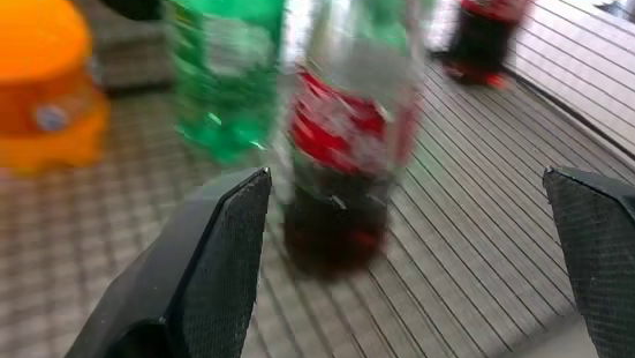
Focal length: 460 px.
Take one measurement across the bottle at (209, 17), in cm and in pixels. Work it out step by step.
Real size ≈ 6.1 cm
Opposite edges: (165, 17), (282, 17)
Size in pixels = 282 - 165 = 117 px
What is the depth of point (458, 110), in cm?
37.3
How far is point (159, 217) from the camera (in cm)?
23.3
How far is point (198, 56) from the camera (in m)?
0.230
